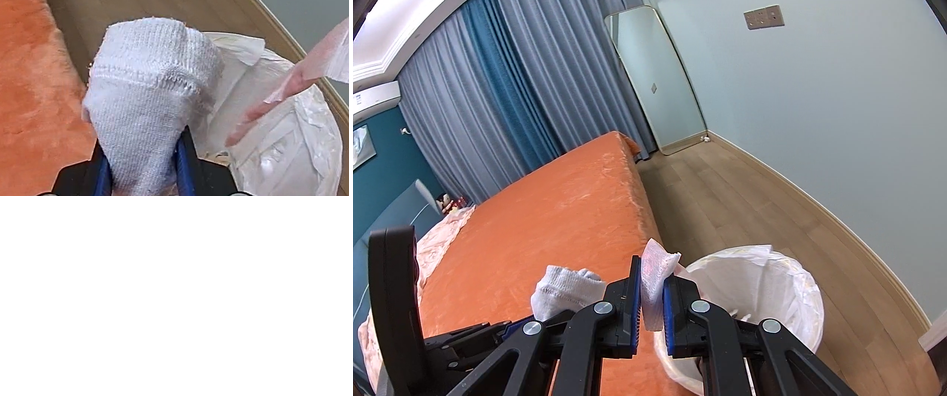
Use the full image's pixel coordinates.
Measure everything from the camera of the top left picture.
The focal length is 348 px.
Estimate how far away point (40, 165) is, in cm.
31.2
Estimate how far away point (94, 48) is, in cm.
103.6
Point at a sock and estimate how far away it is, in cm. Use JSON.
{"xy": [151, 98], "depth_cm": 10.2}
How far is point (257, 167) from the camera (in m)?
0.465
